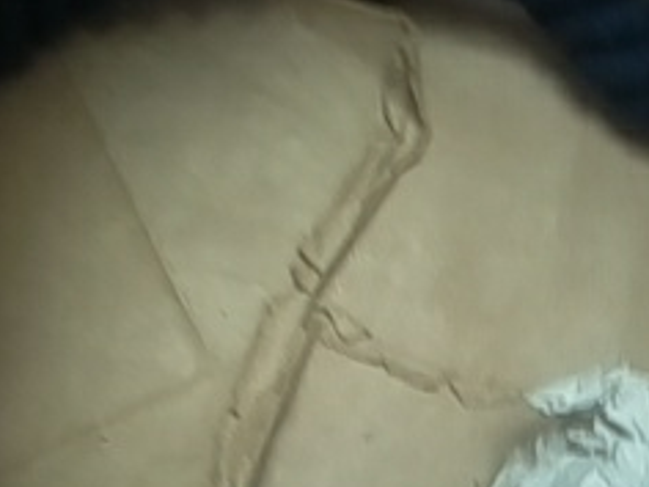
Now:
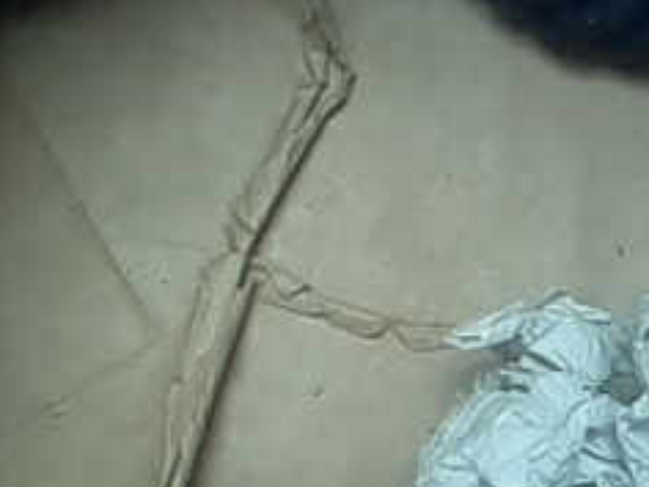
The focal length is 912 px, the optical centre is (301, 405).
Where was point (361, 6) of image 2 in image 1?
[440, 68]
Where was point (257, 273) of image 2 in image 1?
[320, 315]
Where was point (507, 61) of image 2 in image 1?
[574, 137]
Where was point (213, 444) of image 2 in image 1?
[260, 481]
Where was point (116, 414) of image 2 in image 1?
[163, 442]
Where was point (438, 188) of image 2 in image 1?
[500, 251]
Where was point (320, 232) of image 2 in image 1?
[382, 281]
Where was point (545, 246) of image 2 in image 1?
[599, 317]
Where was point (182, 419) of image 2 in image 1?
[232, 454]
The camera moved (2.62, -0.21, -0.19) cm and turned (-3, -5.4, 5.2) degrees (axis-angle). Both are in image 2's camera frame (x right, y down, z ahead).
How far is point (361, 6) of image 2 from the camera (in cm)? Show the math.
In image 1: (440, 68)
Lens distortion: small
Corrected for the turn = (440, 68) rotated by (3, 5.4, -5.2) degrees = (499, -10)
Disparity in x = 499 - 361 = 138 px
Pixels from centre = 499 - 301 = 198 px
Depth = (focal length · move right - pixels from centre · move ahead) / disparity = (912 · 2.62 - 198 · (-0.19)) / 138 = (2389.44 - (-37.62)) / 138 = 2427.06 / 138 = 17.6 cm
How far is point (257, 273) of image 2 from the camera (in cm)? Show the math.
In image 1: (320, 315)
Lens distortion: small
Corrected for the turn = (320, 315) rotated by (3, 5.4, -5.2) degrees = (396, 261)
Disparity in x = 396 - 257 = 139 px
Pixels from centre = 396 - 301 = 95 px
Depth = (focal length · move right - pixels from centre · move ahead) / disparity = (912 · 2.62 - 95 · (-0.19)) / 139 = (2389.44 - (-18.05)) / 139 = 2407.49 / 139 = 17.3 cm
